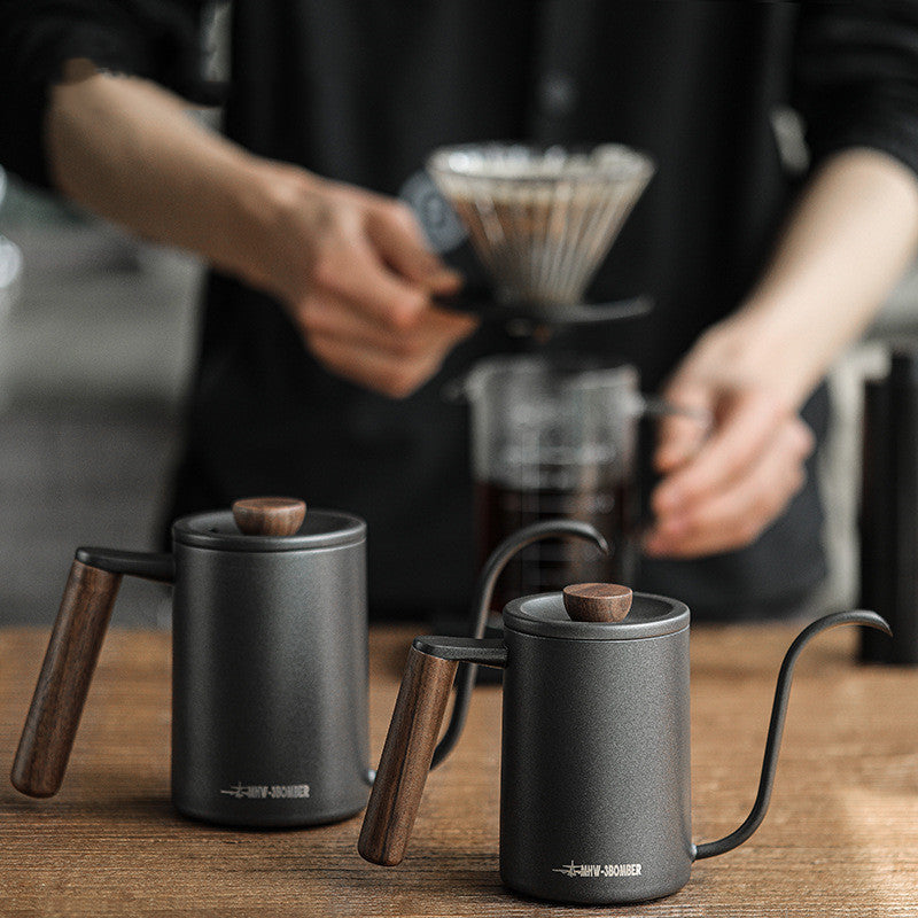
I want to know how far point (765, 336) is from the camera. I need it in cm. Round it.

135 cm

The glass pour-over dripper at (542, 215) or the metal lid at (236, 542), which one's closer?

the metal lid

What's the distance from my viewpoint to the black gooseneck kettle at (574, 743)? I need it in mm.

814 mm

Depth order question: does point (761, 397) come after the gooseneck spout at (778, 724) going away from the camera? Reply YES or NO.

YES

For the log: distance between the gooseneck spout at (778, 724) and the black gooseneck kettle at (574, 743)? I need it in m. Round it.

0.09 m

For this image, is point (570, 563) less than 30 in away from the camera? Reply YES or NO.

NO

